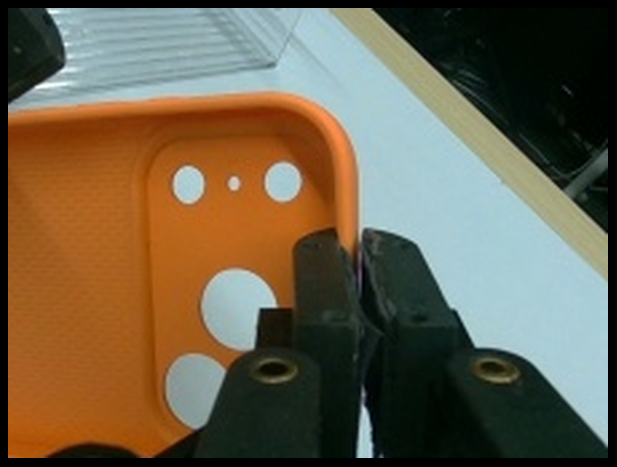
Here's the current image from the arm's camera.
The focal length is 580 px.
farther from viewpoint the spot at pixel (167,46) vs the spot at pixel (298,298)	the spot at pixel (167,46)
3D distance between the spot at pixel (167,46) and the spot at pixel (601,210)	1774 mm
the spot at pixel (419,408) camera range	76 mm
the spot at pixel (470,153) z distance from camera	428 mm
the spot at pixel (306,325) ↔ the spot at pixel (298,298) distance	6 mm
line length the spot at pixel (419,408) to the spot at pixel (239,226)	43 mm
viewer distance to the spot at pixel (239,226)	100 mm
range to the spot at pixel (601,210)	1823 mm
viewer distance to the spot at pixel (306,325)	72 mm
